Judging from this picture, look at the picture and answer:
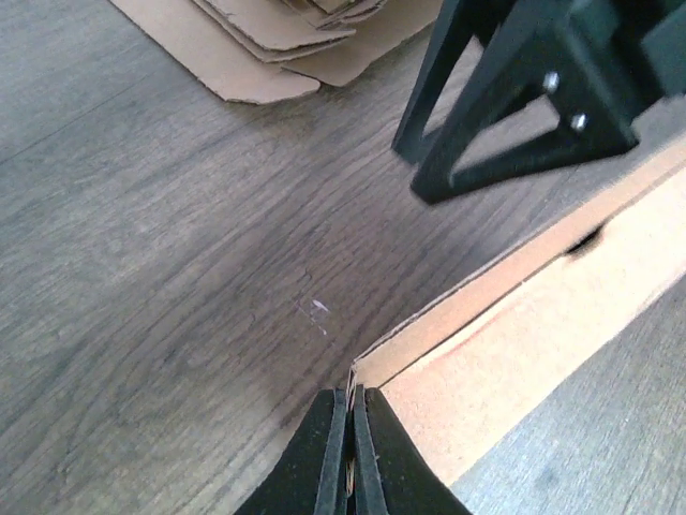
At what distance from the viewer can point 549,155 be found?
15.7 centimetres

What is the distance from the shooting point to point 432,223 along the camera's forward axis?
0.31 meters

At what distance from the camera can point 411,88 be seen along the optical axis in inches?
14.13

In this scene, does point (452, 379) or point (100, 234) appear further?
point (100, 234)

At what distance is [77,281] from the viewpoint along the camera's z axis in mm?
251

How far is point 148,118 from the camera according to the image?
0.996ft

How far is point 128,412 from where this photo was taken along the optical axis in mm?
229

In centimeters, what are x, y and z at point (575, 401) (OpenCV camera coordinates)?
(15.0, 9.3, 27.5)

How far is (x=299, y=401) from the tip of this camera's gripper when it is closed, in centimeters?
16.1

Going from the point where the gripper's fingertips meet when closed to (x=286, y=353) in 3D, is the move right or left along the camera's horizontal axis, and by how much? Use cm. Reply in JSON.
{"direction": "left", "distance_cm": 3.7}

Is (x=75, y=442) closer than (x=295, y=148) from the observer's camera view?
Yes

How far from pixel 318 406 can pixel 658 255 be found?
0.13 m

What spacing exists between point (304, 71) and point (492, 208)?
0.604ft

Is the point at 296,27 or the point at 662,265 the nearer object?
the point at 662,265

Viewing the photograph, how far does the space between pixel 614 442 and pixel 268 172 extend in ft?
0.97

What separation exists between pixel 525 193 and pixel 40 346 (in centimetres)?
34.7

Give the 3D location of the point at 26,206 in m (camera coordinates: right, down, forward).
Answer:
(-0.204, -0.035, 0.264)

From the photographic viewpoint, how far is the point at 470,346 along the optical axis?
11.9 cm

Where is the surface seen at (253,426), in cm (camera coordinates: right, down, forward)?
(-5.3, 9.4, 23.7)

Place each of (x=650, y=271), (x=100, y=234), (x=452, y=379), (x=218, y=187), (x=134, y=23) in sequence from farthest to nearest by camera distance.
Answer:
(x=134, y=23), (x=218, y=187), (x=100, y=234), (x=650, y=271), (x=452, y=379)

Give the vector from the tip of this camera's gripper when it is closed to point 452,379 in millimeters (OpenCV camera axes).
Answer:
(29, -2, 21)

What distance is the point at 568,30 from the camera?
0.12 m

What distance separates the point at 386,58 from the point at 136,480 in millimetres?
359

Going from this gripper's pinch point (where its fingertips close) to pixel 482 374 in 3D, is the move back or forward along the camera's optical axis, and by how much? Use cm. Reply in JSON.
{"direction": "forward", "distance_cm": 2.4}

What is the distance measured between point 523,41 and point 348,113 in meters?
0.23

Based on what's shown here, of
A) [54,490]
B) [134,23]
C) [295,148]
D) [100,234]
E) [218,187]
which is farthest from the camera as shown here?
[134,23]

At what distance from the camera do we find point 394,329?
27.4 centimetres
